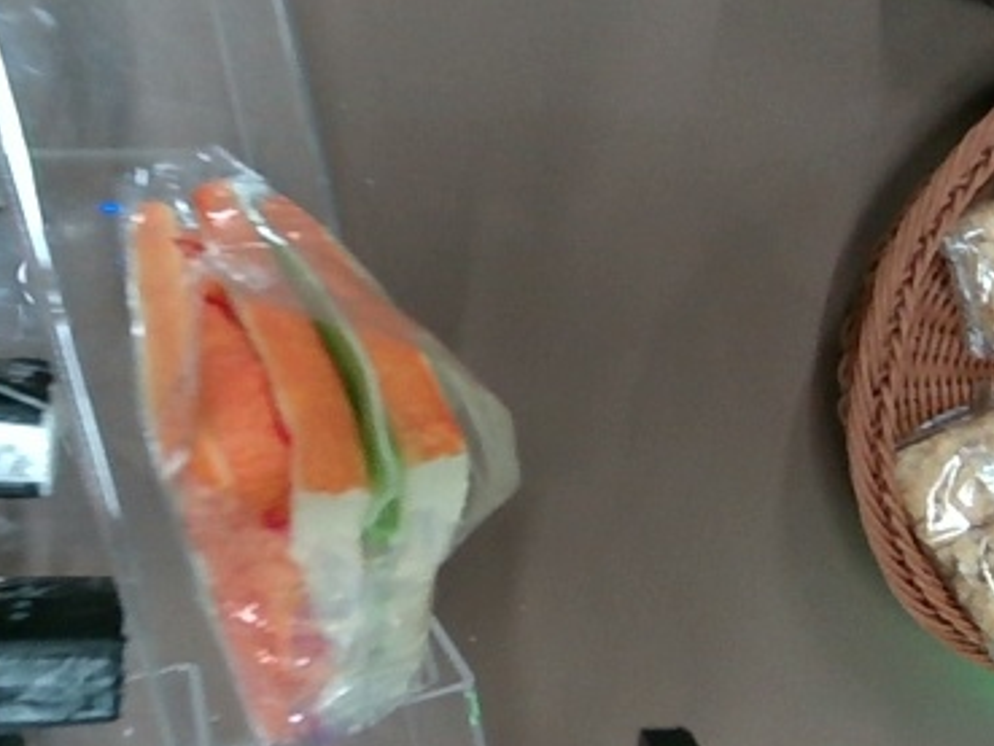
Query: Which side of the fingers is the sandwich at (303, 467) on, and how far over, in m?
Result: The lateral offset of the sandwich at (303, 467) from the gripper fingertips is 0.008 metres to the left.
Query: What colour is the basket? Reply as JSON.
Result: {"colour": "brown"}
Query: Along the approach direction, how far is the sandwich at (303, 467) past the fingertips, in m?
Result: The axial distance from the jaws to the sandwich at (303, 467) is 0.026 metres.
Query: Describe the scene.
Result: A plastic-wrapped sandwich with orange and white bread and a green filling lies at an edge of a clear plastic container on a plain grey-brown surface. On the right, partly out of view, a brown woven basket holds baked-looking items in clear wrapping. Some black wrapped items are at the left edge.
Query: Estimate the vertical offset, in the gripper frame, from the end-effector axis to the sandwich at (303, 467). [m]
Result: In the gripper's frame, the sandwich at (303, 467) sits relative to its pointing line, up or down, at 0.036 metres up.
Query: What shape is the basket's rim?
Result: Curved, round or oval
